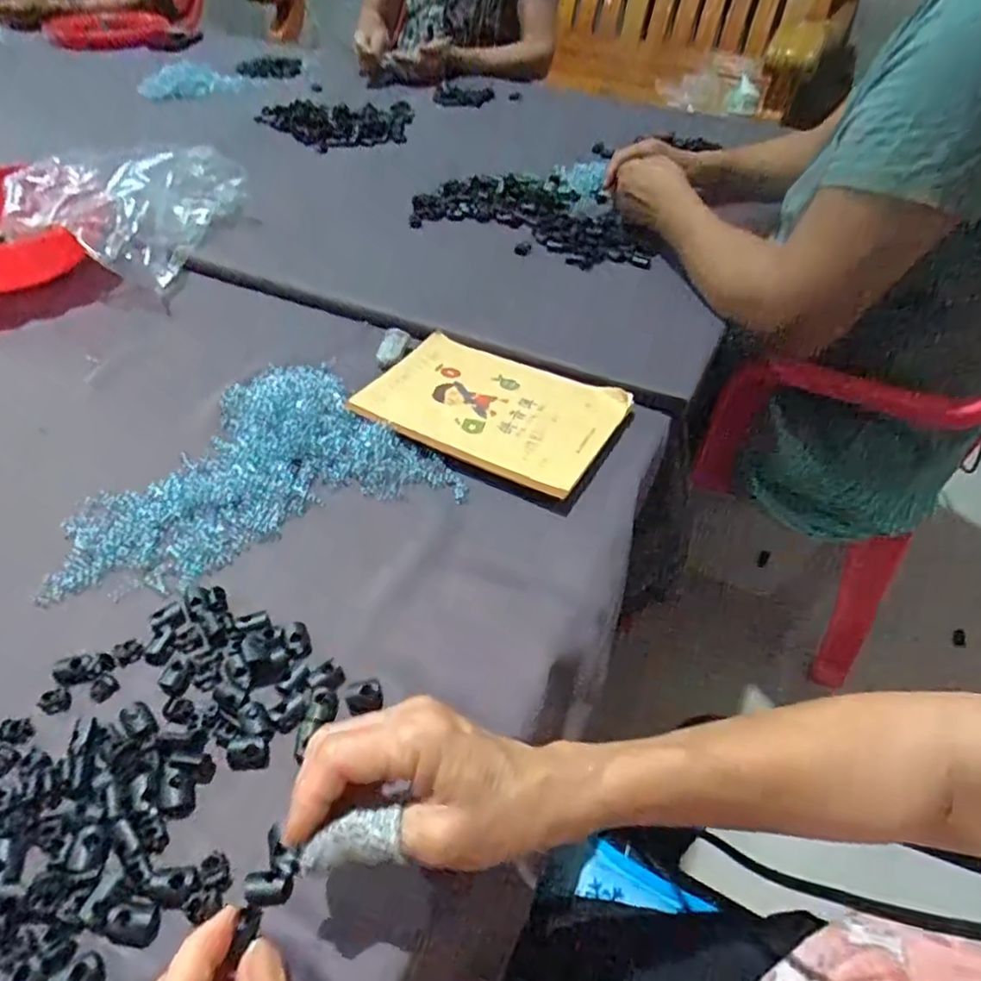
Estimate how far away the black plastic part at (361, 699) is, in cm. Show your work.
Opposite edges: (344, 701), (382, 692)
Physical size ≈ 2.2 cm
Size in the image = sqrt((382 - 344)^2 + (701 - 692)^2) = 39 px
Focal length ≈ 650 px
Distance = focal length * physical size / size in the image = 650 * 2.2 / 39 = 36.7 cm
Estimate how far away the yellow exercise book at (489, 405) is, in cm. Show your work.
Opposite edges: (349, 400), (631, 411)
Physical size ≈ 24.2 cm
Size in the image = sqrt((631 - 349)^2 + (411 - 400)^2) = 282 px
Distance = focal length * physical size / size in the image = 650 * 24.2 / 282 = 55.8 cm
